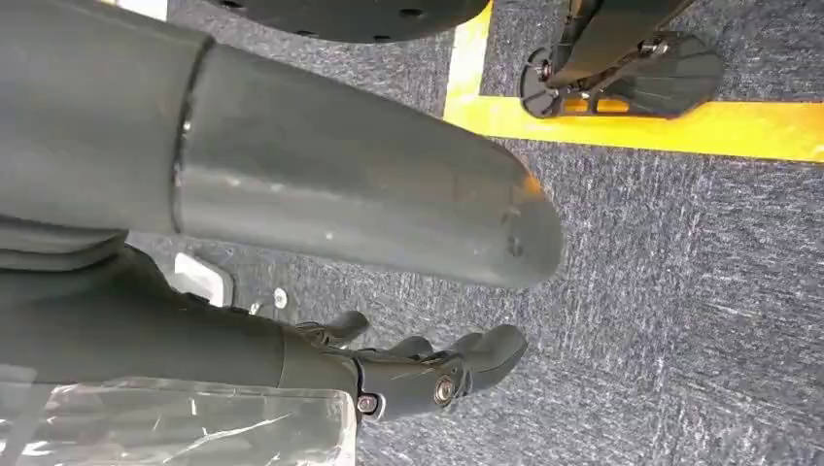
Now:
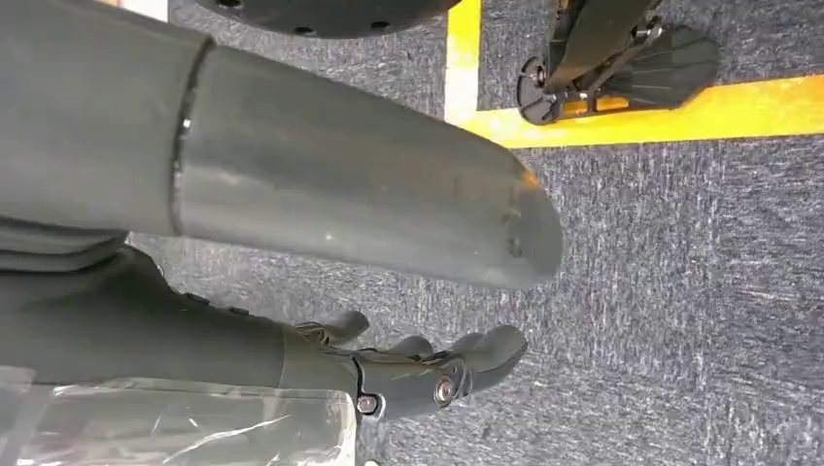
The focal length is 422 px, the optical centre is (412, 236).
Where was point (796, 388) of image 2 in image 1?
[743, 398]
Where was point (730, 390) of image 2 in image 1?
[683, 394]
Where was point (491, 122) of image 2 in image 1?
[492, 110]
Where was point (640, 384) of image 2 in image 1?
[603, 380]
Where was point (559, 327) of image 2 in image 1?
[533, 318]
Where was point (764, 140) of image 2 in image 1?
[753, 161]
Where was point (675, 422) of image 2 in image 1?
[630, 417]
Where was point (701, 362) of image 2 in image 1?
[661, 365]
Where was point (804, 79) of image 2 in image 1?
[801, 105]
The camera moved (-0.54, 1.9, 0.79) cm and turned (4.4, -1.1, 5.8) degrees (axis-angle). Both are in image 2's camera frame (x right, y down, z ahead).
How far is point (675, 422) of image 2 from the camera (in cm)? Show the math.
Same point in image 1: (630, 417)
Lens distortion: small
With the camera's turn undone = (630, 417) rotated by (-4.4, 1.1, -5.8) degrees = (668, 434)
Disparity in y = 434 − 422 = 12 px
Pixels from centre = 434 − 236 = 198 px
Depth = (focal length × move down − pixels from centre × move ahead) / disparity = (422 × 1.9 − 198 × 0.79) / 12 = (801.8 − 156.42) / 12 = 645.38 / 12 = 53.8 cm
